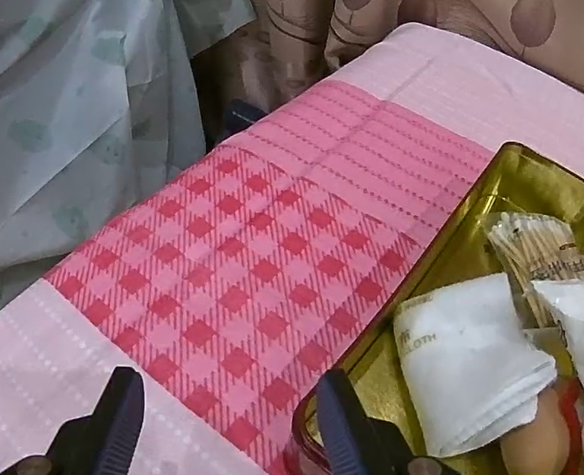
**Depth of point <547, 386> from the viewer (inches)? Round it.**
6 in.

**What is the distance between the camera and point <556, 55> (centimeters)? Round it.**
44 cm.

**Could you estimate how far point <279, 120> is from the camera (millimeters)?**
359 mm.

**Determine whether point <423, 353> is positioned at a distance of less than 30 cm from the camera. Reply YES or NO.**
YES.

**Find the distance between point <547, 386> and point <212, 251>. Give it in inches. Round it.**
8 in.

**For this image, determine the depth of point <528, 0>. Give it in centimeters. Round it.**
43 cm.

